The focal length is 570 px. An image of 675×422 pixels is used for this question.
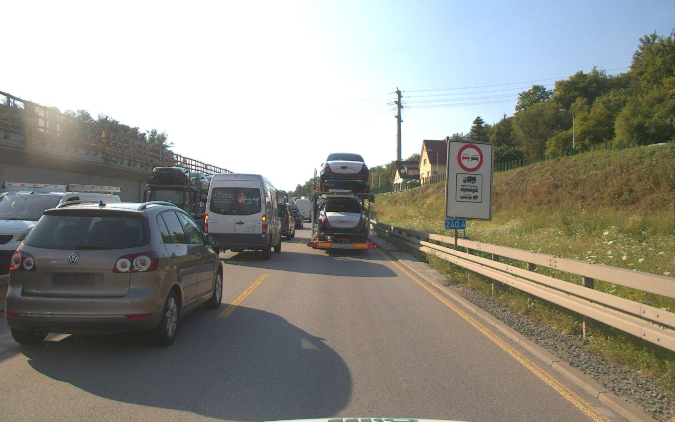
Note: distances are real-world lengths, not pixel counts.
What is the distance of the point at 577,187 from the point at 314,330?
36551mm

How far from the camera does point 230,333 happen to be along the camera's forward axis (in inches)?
283

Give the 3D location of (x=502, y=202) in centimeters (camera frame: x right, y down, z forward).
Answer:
(1393, -43, 4950)

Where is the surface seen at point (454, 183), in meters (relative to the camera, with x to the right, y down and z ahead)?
(2.94, -0.61, 15.04)

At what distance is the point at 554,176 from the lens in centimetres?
4512

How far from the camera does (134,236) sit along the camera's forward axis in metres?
5.61

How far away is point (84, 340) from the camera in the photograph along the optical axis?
525cm

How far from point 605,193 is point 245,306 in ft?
99.7

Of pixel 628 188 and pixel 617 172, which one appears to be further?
pixel 617 172

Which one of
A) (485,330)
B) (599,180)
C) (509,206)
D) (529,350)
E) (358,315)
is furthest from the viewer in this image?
(509,206)

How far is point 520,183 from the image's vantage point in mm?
51074

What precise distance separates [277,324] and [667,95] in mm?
62752

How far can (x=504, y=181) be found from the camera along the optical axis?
53.8m

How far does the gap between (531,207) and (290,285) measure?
3317cm

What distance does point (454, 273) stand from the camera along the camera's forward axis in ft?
42.7

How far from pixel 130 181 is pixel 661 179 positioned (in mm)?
37869

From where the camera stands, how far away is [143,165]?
4565cm

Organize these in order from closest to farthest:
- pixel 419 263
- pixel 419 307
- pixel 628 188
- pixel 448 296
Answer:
pixel 419 307
pixel 448 296
pixel 419 263
pixel 628 188

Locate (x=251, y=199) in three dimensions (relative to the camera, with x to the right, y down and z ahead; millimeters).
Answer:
(-2747, -218, 17035)

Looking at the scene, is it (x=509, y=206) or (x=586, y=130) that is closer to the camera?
(x=509, y=206)

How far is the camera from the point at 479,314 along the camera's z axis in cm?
868

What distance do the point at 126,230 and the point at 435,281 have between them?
324 inches

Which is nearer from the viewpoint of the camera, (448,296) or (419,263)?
(448,296)
